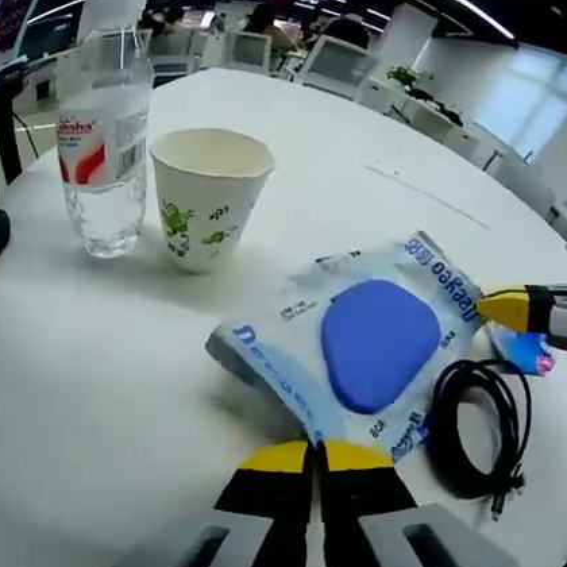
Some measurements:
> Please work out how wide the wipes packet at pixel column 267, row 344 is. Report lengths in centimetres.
12 centimetres
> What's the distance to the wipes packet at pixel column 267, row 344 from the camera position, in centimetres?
14 centimetres
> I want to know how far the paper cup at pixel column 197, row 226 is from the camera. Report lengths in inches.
6 inches
